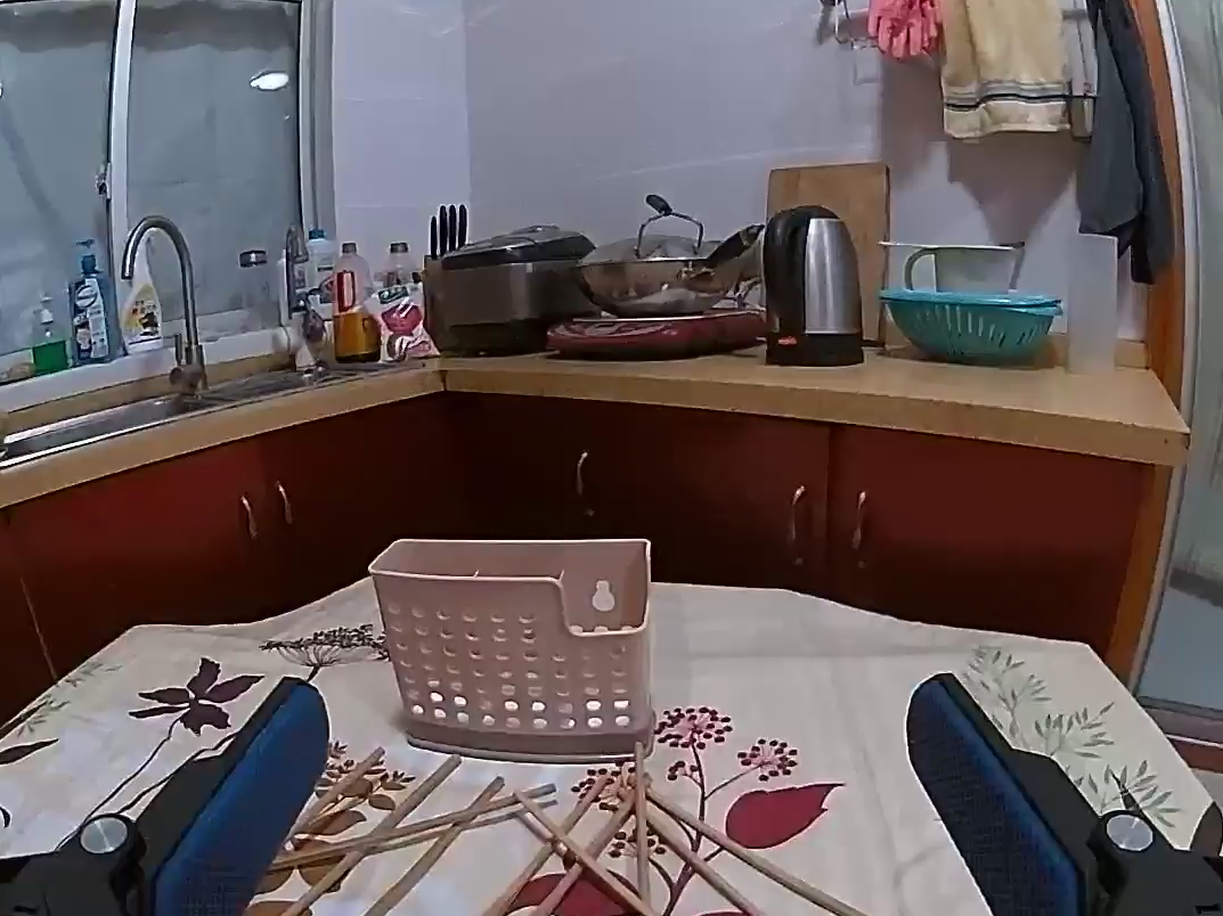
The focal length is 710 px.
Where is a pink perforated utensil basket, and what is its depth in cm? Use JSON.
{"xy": [520, 645], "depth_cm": 44.6}
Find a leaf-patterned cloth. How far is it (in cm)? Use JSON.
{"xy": [735, 670], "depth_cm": 57.7}
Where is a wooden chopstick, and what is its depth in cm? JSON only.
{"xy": [799, 886], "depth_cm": 33.9}
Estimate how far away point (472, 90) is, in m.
1.766
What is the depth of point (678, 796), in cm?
42.9
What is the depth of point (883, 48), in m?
0.976
